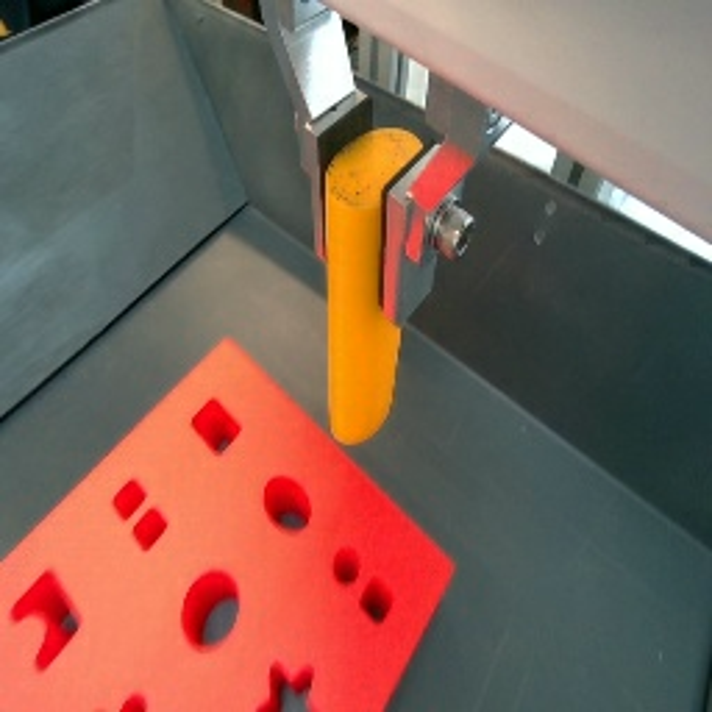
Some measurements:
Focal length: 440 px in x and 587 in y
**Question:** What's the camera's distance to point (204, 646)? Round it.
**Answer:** 29 cm.

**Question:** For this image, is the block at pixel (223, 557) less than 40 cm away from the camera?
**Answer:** Yes.

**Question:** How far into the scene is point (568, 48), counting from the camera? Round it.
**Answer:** 6 cm.

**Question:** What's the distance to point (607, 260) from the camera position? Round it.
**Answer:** 32 cm.

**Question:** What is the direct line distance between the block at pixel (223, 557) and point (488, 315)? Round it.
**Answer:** 27 cm.

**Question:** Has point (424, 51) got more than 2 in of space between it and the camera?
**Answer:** Yes.

